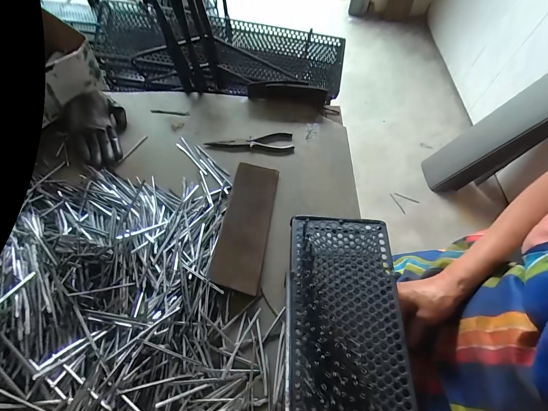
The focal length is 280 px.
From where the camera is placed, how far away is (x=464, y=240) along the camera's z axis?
479mm

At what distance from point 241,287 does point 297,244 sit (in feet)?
0.370

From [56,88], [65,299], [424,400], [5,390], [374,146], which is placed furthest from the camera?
[374,146]

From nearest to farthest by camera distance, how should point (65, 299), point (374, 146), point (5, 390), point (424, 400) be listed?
point (5, 390) → point (65, 299) → point (424, 400) → point (374, 146)

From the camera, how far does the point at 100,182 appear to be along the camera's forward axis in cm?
54.8

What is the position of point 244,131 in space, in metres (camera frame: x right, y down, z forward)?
(-0.065, -0.160, 0.605)

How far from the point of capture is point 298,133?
2.070 ft

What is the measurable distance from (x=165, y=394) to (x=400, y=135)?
1.384 metres

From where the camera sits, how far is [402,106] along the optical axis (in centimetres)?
140.6

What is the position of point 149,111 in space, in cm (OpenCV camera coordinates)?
(-28.8, -21.7, 64.2)

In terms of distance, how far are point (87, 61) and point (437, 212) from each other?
3.991 feet

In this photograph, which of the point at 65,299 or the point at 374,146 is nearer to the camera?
the point at 65,299

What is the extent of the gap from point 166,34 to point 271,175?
1.083 feet

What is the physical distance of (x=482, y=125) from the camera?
1.041 meters

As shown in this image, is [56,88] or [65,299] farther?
[56,88]

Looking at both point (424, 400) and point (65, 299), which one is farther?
point (424, 400)

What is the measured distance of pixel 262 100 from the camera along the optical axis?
676 mm

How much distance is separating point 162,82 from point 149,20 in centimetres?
17.9

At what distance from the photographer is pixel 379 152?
1323 millimetres

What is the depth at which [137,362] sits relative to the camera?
0.360 m

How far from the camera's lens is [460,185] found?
1155 millimetres

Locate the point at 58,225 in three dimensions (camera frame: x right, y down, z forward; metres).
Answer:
(-0.373, 0.035, 0.480)

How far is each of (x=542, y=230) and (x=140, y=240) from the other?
1.737 ft
